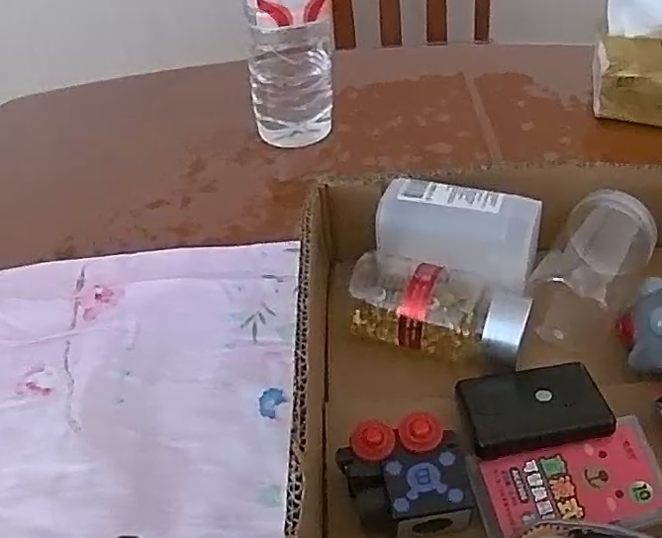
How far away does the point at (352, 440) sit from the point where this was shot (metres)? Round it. 0.31 m.
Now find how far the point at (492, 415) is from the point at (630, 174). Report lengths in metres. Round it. 0.18 m.
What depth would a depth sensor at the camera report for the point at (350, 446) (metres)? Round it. 0.31 m.
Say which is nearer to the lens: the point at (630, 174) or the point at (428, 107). The point at (630, 174).
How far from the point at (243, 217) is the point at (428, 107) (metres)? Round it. 0.20 m.
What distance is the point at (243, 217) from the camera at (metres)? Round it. 0.52 m.
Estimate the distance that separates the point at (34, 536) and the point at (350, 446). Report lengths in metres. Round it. 0.17 m.
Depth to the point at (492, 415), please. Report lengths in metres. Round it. 0.33 m.
